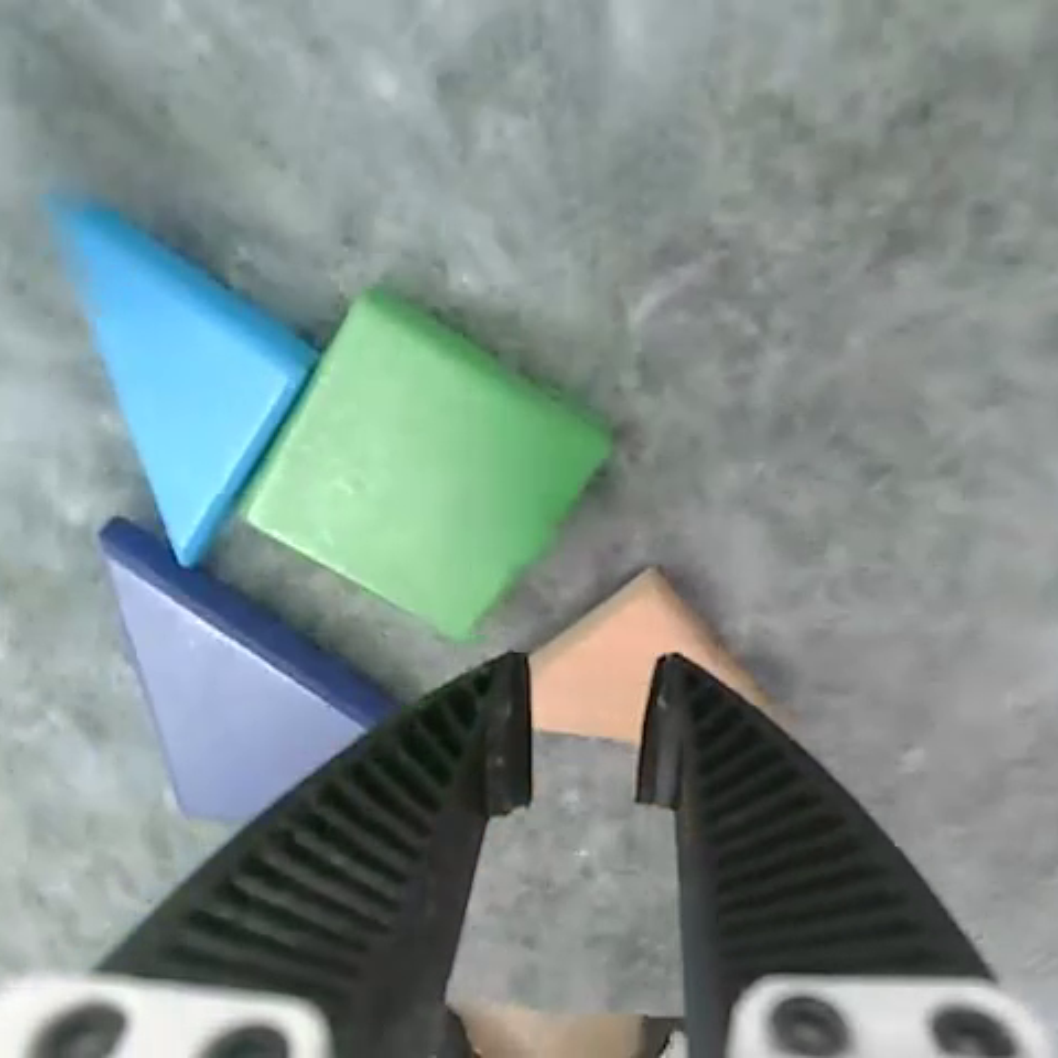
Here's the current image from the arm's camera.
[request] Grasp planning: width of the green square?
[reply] Looks like 1.4 inches.
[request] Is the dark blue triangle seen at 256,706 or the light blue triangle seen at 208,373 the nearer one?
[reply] The light blue triangle, I think.
